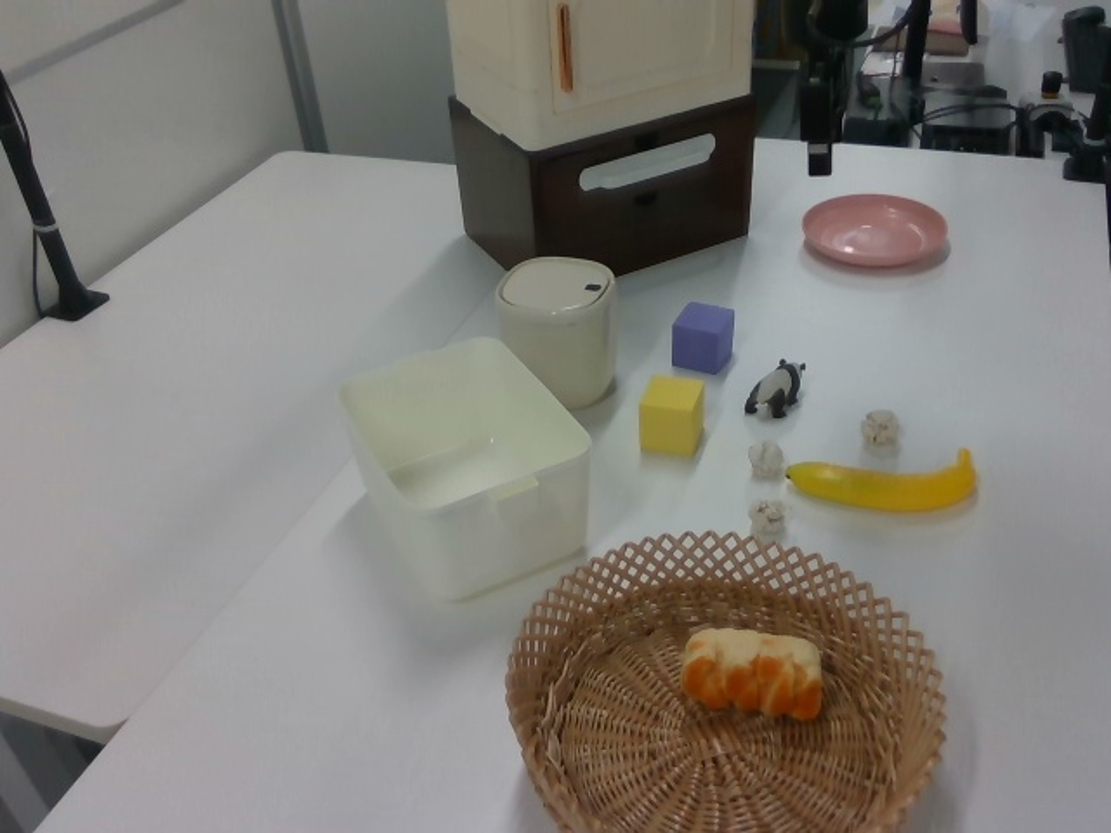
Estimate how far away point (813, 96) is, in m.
0.929
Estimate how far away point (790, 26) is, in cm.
93.8
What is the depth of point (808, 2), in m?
0.912
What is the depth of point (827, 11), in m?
0.911
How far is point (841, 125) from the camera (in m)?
1.043
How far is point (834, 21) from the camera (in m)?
0.916
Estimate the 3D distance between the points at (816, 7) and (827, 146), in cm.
12.5
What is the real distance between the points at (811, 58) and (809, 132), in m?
0.064
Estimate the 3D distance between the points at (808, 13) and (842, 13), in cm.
2.9
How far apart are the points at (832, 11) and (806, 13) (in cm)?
2.2
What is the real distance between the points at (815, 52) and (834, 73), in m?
0.030
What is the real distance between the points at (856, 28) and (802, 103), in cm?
7.7
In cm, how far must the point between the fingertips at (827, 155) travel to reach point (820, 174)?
4.2
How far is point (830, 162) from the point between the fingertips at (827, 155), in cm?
4.4
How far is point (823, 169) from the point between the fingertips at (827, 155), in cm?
4.9
